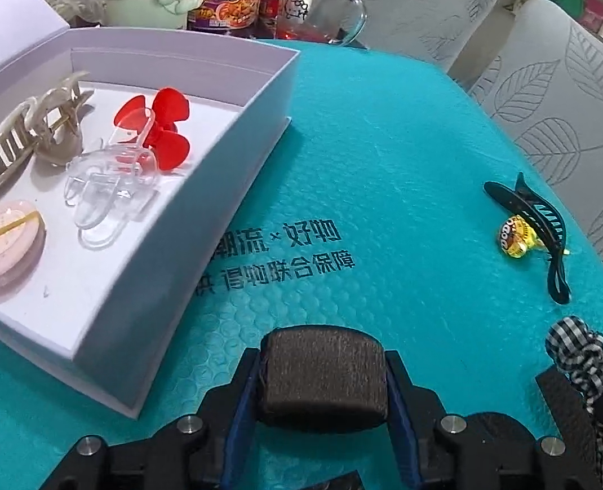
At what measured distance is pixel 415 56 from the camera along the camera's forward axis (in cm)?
60.8

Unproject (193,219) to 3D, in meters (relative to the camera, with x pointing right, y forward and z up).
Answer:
(-0.042, 0.129, 0.010)

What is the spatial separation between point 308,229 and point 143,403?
11.9 centimetres

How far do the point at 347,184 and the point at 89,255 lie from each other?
0.155m

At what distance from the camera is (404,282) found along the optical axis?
17.3 cm

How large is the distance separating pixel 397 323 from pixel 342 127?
16.1 cm

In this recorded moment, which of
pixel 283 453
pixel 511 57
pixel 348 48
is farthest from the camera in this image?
pixel 511 57

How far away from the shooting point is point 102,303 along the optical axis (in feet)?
0.265

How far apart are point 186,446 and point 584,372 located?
6.06 inches

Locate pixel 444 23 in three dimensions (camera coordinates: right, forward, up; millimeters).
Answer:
(277, 547, 451)

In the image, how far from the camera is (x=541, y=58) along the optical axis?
1.141 ft

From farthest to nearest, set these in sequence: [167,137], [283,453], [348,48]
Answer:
1. [348,48]
2. [167,137]
3. [283,453]

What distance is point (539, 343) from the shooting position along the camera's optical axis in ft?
0.534

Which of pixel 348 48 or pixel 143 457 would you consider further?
pixel 348 48

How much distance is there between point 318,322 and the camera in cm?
15.1

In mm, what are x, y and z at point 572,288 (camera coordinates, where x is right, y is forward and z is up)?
(198, 195, -28)

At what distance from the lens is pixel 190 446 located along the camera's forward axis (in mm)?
67

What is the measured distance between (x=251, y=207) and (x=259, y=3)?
0.400 metres

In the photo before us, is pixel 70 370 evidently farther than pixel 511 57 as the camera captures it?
No

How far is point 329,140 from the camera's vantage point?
0.242 m

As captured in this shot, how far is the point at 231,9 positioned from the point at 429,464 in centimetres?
50.3

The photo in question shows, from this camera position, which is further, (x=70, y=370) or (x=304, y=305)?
(x=304, y=305)

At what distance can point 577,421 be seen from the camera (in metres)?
0.131
